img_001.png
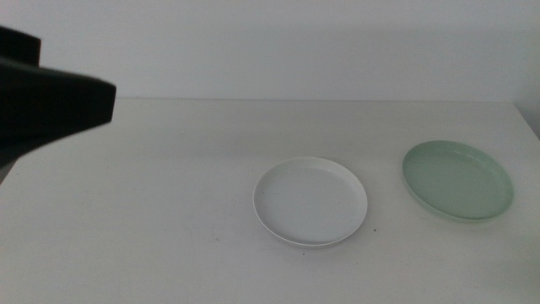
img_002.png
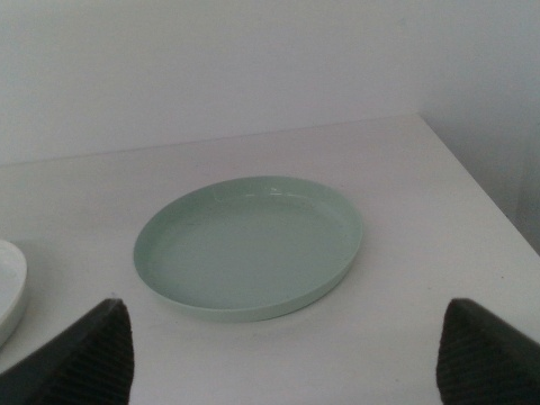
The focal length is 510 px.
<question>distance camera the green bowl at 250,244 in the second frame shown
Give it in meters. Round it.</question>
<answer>0.43 metres</answer>
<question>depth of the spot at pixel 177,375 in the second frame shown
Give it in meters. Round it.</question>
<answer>0.32 metres</answer>
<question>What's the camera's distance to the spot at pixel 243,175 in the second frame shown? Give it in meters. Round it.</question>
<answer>0.55 metres</answer>
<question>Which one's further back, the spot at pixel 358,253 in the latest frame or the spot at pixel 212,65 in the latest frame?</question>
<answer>the spot at pixel 212,65 in the latest frame</answer>
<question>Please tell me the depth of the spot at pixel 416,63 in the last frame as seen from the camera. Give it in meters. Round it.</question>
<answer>0.61 metres</answer>
